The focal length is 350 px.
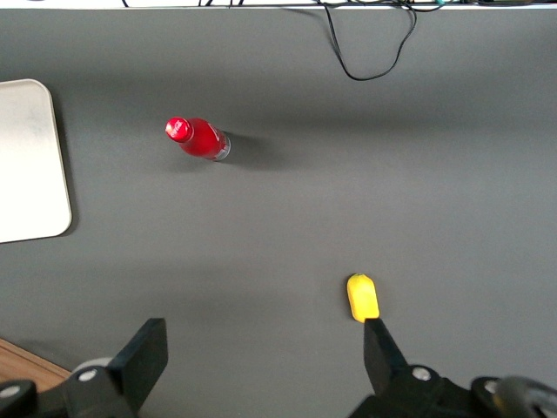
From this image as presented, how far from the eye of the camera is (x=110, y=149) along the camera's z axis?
0.606m

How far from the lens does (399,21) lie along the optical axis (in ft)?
1.904

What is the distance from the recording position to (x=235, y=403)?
652 mm

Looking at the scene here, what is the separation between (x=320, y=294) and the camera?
0.625 m

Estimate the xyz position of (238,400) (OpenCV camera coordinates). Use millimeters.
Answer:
(-84, 363, 651)

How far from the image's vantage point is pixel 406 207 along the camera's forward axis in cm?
60.9

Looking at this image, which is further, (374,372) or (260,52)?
(260,52)

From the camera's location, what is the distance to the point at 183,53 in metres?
0.587

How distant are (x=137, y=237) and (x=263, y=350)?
1.009ft

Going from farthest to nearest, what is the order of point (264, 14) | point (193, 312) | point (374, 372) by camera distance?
1. point (193, 312)
2. point (264, 14)
3. point (374, 372)

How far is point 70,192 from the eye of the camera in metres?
0.613

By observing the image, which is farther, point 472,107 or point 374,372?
point 472,107

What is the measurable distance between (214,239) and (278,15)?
39.9 centimetres

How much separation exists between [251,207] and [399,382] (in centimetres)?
52.2

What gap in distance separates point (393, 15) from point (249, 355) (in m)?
0.648

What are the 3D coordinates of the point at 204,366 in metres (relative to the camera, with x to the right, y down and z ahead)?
(-0.148, 0.298, 0.646)

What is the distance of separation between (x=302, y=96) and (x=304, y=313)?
0.385 meters

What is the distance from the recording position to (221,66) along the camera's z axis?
1.931ft

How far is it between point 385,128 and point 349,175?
10.1 cm

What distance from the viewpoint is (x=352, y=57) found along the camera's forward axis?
58.4cm

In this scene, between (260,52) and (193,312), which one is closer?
(260,52)

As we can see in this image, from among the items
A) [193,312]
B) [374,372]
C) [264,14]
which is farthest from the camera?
[193,312]

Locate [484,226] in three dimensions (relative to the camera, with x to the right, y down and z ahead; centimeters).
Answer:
(35.3, 3.6, 61.2)
